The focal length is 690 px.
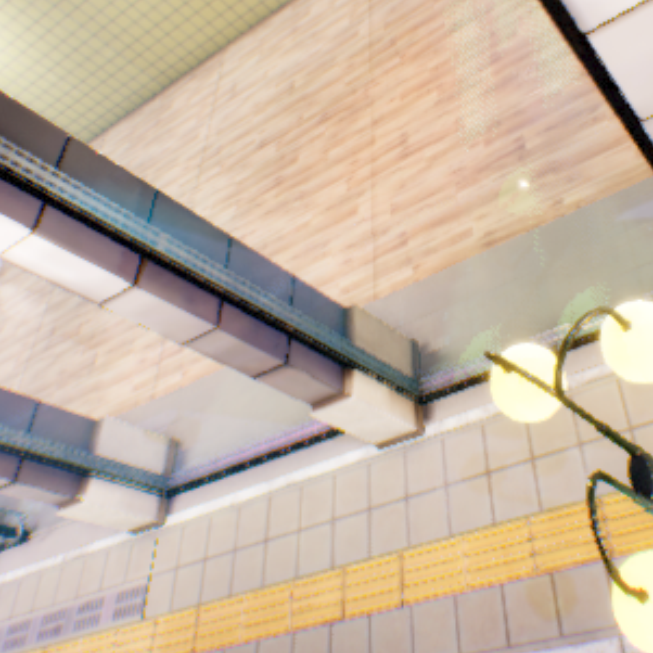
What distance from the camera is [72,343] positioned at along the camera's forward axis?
394 inches

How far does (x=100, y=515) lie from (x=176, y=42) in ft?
24.7

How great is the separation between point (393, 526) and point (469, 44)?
15.8 ft

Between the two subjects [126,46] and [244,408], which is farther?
[126,46]

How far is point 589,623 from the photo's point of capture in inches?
162

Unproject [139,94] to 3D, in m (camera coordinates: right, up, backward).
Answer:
(-3.19, 4.09, -12.11)

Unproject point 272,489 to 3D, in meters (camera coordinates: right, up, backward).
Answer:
(-0.39, -1.28, -6.30)

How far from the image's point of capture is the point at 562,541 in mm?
4365

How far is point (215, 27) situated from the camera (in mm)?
10800

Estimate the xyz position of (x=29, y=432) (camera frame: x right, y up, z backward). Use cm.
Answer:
(-236, -77, -641)

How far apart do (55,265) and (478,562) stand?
311 centimetres

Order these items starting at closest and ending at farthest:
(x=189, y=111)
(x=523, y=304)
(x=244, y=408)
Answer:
1. (x=523, y=304)
2. (x=244, y=408)
3. (x=189, y=111)

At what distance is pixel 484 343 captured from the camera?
17.5 ft

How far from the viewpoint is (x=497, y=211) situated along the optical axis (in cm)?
575

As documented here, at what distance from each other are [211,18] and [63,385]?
5.77 metres

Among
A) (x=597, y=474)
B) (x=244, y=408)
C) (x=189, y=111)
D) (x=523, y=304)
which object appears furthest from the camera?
(x=189, y=111)

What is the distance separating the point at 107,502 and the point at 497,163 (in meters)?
4.48

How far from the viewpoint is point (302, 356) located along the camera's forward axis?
468cm

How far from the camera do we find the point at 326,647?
532 cm

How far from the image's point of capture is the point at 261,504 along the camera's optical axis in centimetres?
632

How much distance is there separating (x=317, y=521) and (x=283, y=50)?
269 inches

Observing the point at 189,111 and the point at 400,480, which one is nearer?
the point at 400,480

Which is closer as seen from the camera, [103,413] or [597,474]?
[597,474]
